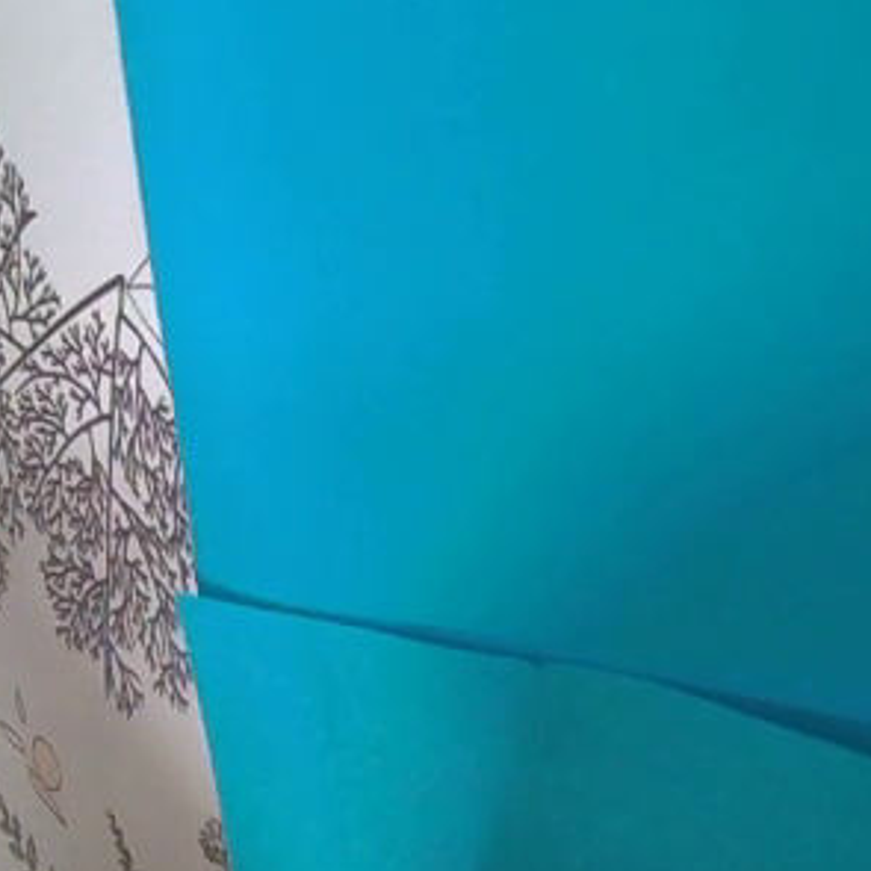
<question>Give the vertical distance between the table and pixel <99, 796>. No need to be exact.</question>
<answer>Its height is 0cm.</answer>
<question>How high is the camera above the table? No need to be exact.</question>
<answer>It's 6cm up.</answer>
